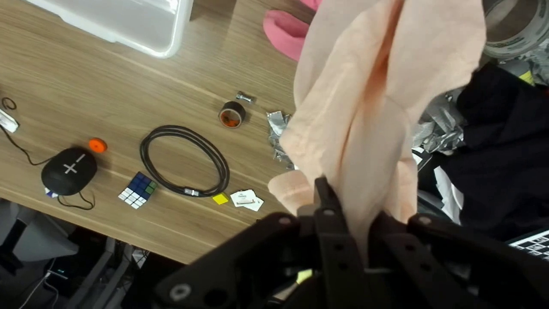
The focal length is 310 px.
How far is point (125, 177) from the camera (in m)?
0.866
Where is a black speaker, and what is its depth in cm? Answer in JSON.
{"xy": [69, 171], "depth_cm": 76.3}
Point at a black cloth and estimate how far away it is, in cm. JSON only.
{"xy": [502, 159], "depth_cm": 47.5}
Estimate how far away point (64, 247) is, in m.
1.653
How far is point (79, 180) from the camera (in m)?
0.783
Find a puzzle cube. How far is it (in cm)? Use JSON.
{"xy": [138, 190], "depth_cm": 83.7}
